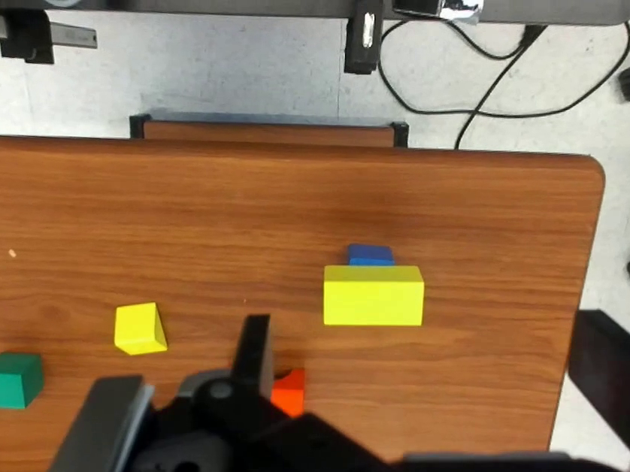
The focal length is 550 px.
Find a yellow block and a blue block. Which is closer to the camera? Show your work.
Yellow block: at (372, 294), depth ~ 32.6 cm
Blue block: at (365, 254), depth ~ 36.8 cm
Comparison: 32.6 < 36.8
Answer: yellow block
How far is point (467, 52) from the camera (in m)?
1.014
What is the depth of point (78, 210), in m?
0.384
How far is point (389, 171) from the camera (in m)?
0.369
